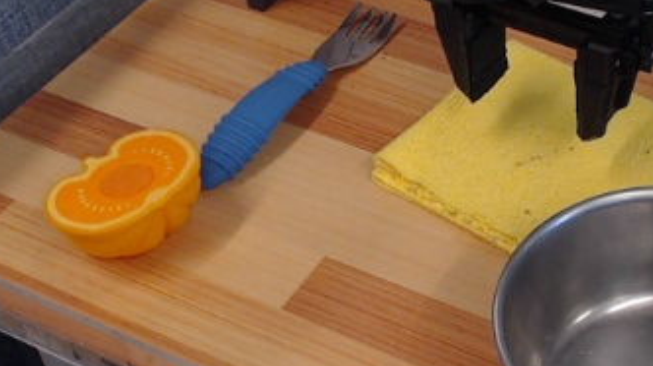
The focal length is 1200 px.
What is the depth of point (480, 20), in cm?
47.8
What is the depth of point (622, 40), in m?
0.436
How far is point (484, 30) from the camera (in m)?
0.484
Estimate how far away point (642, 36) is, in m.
0.433
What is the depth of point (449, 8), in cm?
46.5
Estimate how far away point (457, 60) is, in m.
0.483
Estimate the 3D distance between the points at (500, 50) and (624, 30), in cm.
8.0
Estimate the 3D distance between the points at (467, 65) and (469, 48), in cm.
0.8
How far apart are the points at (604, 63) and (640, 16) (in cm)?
2.3
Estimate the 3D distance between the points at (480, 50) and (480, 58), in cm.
0.4
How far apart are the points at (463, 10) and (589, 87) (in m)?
0.059
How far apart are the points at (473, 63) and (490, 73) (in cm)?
1.8
